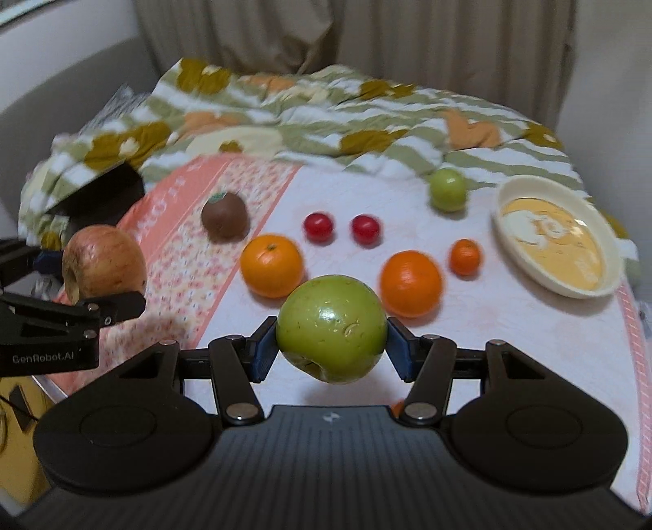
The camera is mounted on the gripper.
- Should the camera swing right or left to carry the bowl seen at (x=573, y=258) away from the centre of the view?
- Left.
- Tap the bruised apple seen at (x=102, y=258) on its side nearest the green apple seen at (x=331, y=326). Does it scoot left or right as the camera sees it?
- Left.
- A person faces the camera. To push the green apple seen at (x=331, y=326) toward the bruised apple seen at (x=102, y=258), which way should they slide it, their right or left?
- Right.
